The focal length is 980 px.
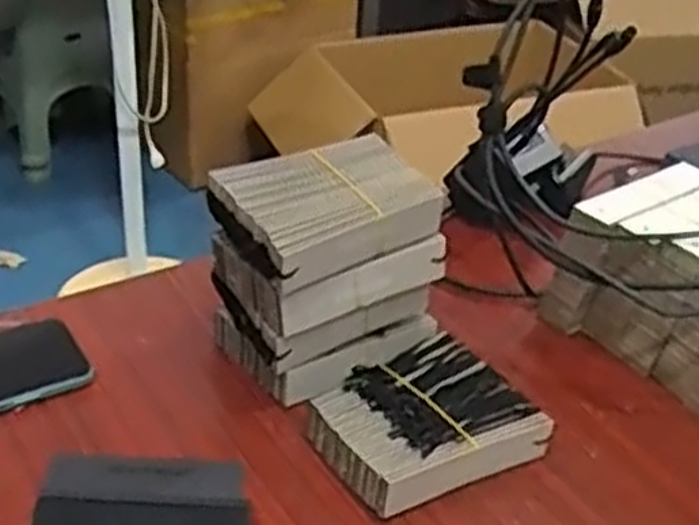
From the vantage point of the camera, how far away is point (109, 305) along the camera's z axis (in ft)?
2.352

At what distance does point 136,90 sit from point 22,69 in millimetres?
687

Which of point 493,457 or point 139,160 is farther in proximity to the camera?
point 139,160

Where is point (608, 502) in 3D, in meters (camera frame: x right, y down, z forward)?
(0.165, 0.154, 0.632)

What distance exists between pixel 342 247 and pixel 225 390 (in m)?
0.166

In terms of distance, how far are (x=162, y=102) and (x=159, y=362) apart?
3.731 feet

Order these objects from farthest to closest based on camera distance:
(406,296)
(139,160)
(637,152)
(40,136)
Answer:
(40,136)
(139,160)
(637,152)
(406,296)

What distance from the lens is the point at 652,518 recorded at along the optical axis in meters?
0.625

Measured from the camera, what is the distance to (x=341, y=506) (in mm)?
604

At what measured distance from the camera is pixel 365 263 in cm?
64.0

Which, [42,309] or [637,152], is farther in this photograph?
[637,152]

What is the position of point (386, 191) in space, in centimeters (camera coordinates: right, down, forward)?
(2.3, -4.6, 65.0)

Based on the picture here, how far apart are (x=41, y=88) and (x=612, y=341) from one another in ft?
5.948

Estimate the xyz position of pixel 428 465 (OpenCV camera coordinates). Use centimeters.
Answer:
(4.8, 12.5, 59.9)

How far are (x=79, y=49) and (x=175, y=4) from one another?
0.977 ft

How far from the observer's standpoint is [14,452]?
63.7cm

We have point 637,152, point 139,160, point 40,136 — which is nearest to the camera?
point 637,152

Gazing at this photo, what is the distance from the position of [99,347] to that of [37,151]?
172.1 centimetres

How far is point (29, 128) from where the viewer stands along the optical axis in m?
2.293

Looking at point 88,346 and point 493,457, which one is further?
point 88,346

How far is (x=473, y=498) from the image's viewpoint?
621 mm

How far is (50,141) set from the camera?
7.888ft

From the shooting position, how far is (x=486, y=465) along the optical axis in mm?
624
